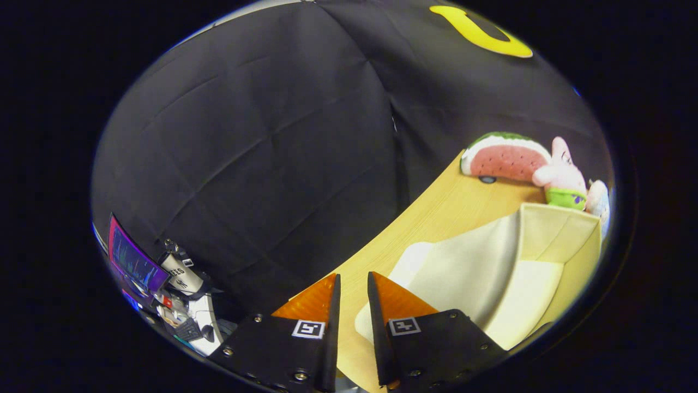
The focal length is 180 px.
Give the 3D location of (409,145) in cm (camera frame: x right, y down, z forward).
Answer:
(27.2, -33.1, 82.0)

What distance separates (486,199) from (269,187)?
65.9 centimetres

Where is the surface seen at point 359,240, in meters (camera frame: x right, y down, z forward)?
(0.023, 0.211, 0.878)

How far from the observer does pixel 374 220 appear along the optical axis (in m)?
0.895

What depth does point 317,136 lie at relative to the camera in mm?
595

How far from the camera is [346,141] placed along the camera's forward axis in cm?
66.8

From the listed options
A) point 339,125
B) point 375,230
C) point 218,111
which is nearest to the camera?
point 218,111

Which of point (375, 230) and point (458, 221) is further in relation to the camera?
point (375, 230)

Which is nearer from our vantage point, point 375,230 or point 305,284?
point 305,284

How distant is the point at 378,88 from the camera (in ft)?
2.114

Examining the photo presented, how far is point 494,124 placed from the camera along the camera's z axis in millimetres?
409

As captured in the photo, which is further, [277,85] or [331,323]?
[277,85]

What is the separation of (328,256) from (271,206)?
38.4cm

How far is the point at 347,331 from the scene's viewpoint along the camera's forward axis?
0.262 m

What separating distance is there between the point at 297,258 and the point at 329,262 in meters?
0.170

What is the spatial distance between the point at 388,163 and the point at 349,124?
294mm

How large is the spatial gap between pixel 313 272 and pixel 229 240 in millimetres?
425

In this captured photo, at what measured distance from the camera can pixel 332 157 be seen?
0.658 meters

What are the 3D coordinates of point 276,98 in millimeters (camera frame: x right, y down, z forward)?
(-260, -403, 459)

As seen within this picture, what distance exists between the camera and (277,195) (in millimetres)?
579

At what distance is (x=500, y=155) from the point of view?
1.082 ft

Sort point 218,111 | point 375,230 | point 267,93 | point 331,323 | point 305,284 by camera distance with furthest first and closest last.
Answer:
point 375,230 → point 305,284 → point 267,93 → point 218,111 → point 331,323

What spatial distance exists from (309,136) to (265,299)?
84.2cm
